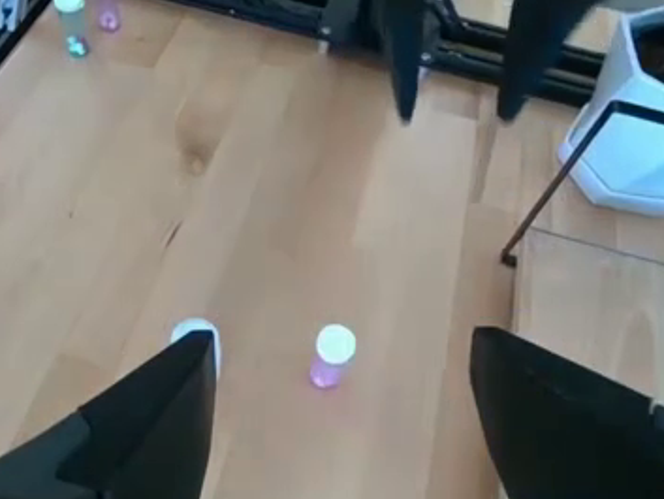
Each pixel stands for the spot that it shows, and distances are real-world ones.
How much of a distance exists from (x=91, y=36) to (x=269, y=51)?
188 mm

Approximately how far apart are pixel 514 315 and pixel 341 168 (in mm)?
208

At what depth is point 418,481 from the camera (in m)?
0.430

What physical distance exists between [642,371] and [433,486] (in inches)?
6.82

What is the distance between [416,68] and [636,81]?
1.022 feet

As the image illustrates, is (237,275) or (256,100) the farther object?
(256,100)

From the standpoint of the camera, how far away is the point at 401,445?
442mm

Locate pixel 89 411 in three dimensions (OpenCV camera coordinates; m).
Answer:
(-0.029, 0.019, 0.071)

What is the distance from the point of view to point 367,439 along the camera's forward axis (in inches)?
17.35

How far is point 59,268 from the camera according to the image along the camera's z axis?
0.475m

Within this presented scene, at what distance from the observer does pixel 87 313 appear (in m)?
0.458

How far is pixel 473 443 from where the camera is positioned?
451mm

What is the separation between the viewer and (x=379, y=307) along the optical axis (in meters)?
0.500

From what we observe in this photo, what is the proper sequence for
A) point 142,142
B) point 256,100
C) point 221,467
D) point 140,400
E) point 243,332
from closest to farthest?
point 140,400, point 221,467, point 243,332, point 142,142, point 256,100

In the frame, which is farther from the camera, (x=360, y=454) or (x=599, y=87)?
(x=599, y=87)

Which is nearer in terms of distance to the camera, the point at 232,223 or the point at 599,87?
the point at 232,223

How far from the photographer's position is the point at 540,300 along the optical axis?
474 millimetres

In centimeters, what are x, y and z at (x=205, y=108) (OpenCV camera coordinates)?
(-12.4, -13.8, 58.9)

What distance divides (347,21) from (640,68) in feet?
0.959

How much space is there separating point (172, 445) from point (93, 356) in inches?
15.84

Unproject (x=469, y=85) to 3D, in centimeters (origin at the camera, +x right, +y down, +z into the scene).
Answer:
(14.6, -17.5, 66.2)

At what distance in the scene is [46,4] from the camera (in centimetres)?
63.8

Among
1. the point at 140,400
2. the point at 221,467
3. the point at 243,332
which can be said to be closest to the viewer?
the point at 140,400
